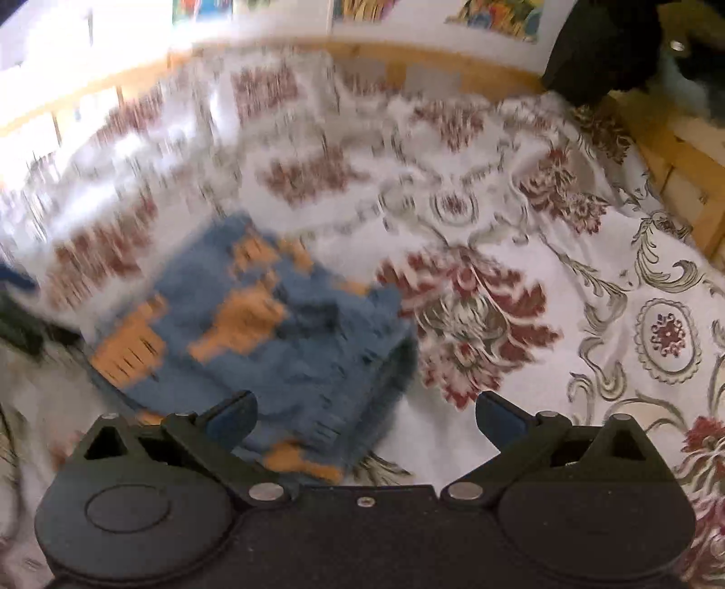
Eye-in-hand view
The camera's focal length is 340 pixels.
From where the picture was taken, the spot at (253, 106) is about 53.4 cm away.
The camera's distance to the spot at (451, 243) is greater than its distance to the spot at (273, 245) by 5.8 cm.
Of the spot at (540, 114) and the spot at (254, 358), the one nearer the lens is the spot at (254, 358).
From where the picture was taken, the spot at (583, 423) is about 18.9 cm away.
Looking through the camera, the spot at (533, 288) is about 27.5 cm away.
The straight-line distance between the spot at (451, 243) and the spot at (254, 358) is 24.0 cm.
